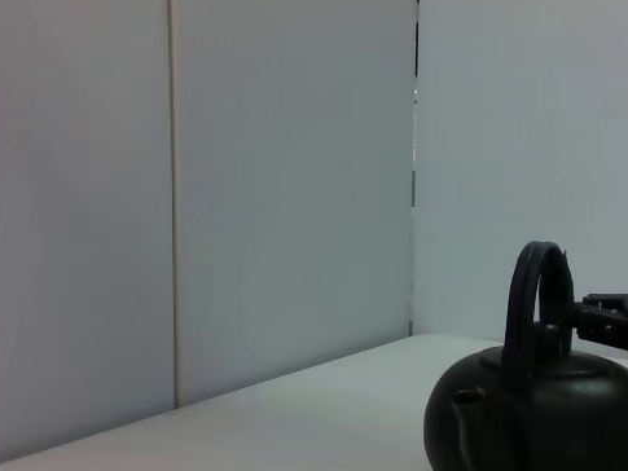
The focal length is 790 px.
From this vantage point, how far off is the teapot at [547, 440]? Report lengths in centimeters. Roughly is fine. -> 39
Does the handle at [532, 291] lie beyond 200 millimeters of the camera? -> Yes.
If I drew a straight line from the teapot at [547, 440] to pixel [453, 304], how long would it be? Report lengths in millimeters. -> 579
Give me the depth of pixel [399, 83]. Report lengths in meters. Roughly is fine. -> 0.94
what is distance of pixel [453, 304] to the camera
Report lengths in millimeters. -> 970
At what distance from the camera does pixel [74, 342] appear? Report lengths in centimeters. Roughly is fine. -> 59
